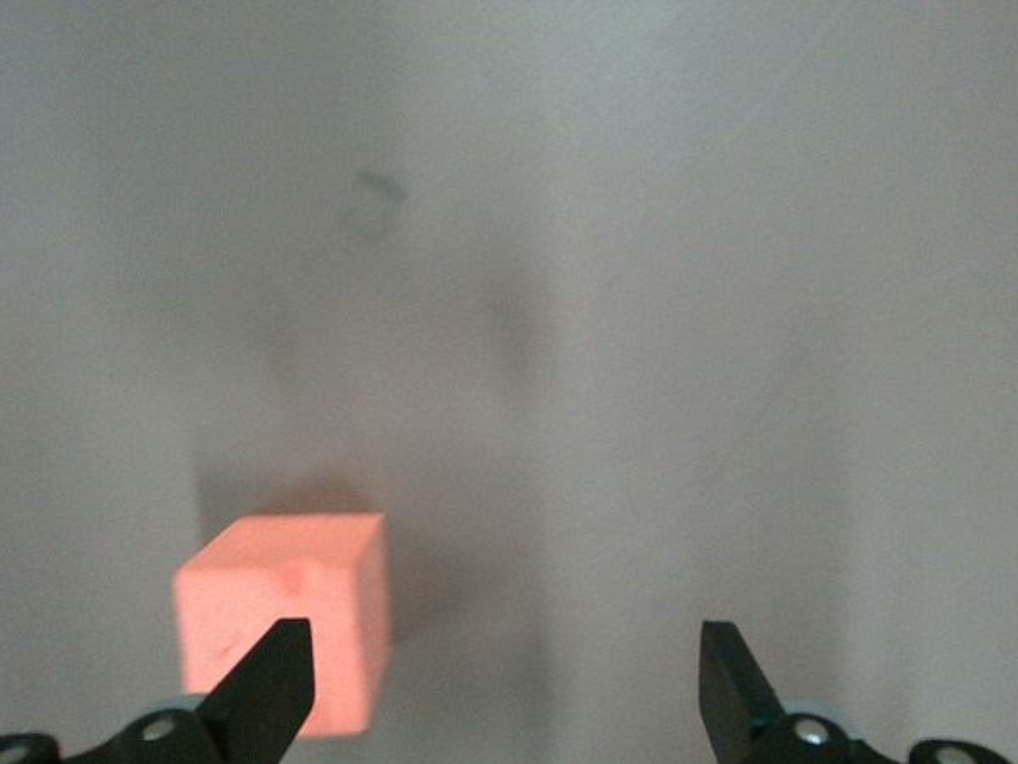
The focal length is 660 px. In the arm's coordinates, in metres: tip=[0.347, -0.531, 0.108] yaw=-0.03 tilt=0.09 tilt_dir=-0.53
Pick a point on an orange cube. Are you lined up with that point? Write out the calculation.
Orange cube: pixel (314, 567)
Going straight down, the gripper lands at: (501, 525)
Error right in the image: about -0.061 m
Error up in the image: about 0.007 m, after correcting for the viewing angle (in raw pixels, the point is below the landing spot)
Image right, in the arm's axes = (cos(yaw), sin(yaw)) = (cos(-0.03), sin(-0.03)) = (1.000, -0.030)
Image up, in the arm's axes = (-sin(yaw), cos(yaw)) = (0.030, 1.000)
Move = error right * image right + error up * image up = -0.061 * (1.000, -0.030) + 0.007 * (0.030, 1.000) = (-0.061, 0.009) m
New position = tip + move = (0.347, -0.531) + (-0.061, 0.009) = (0.286, -0.522) m
Length of the move = sqrt((-0.061)^2 + 0.009^2) = 0.062 m
Lined up (within 0.02 m)? 0.062 >= 0.02, so no
